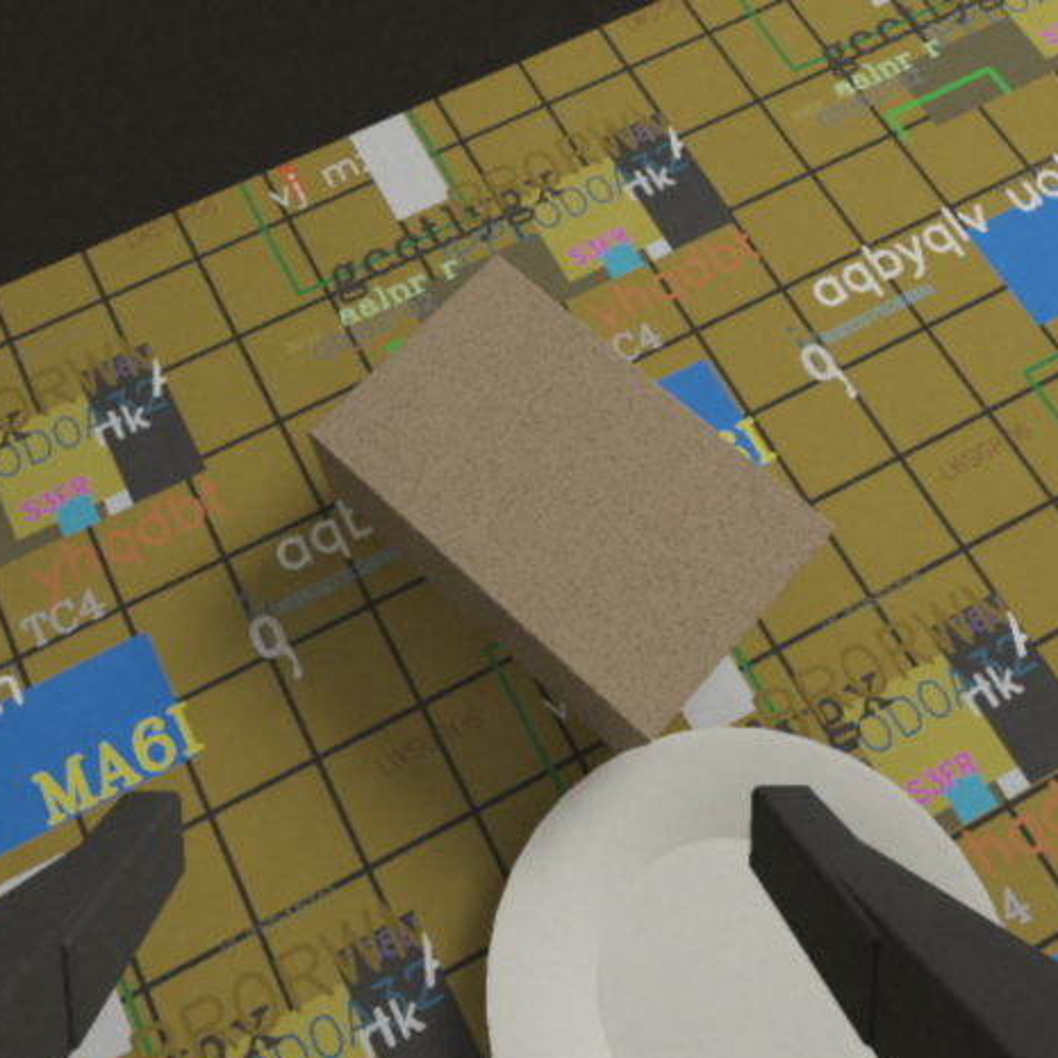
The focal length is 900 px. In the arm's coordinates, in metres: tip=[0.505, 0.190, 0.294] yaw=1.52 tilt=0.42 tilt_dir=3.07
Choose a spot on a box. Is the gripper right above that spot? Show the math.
Box: pixel (565, 503)
Going straight down, the gripper lands at: (458, 810)
Error right in the image ~ 0.034 m
Error up in the image ~ 0.094 m
Image right, in the arm's axes = (cos(yaw), sin(yaw)) = (cos(1.52), sin(1.52)) = (0.051, 0.999)
Image up, in the arm's axes = (-sin(yaw), cos(yaw)) = (-0.999, 0.051)
Move = error right * image right + error up * image up = 0.034 * (0.051, 0.999) + 0.094 * (-0.999, 0.051) = (-0.092, 0.039) m
Goal = tip + move = (0.505, 0.190) + (-0.092, 0.039) = (0.413, 0.229) m
Distance to move = sqrt((-0.092)**2 + 0.039**2) = 0.100 m
Lined up (within 0.02 m)? 0.100 >= 0.02, so no
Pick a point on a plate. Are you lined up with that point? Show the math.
Plate: pixel (685, 927)
Going straight down, the gripper lands at: (458, 810)
Error right in the image ~ 0.076 m
Error up in the image ~ -0.037 m
Image right, in the arm's axes = (cos(yaw), sin(yaw)) = (cos(1.52), sin(1.52)) = (0.051, 0.999)
Image up, in the arm's axes = (-sin(yaw), cos(yaw)) = (-0.999, 0.051)
Move = error right * image right + error up * image up = 0.076 * (0.051, 0.999) + (-0.037) * (-0.999, 0.051) = (0.041, 0.074) m
Goal = tip + move = (0.505, 0.190) + (0.041, 0.074) = (0.546, 0.264) m
Distance to move = sqrt(0.041**2 + 0.074**2) = 0.085 m
Lined up (within 0.02 m)? 0.085 >= 0.02, so no
